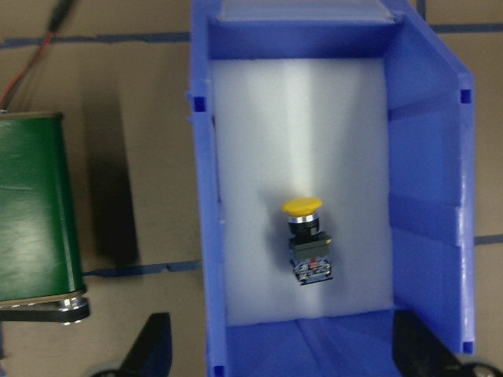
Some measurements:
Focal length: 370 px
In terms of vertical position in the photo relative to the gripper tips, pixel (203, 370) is further down.
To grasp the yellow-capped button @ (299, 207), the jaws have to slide right.
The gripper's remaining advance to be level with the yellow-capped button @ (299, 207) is 18.0 cm.
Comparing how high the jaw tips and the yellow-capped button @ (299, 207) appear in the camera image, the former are lower.
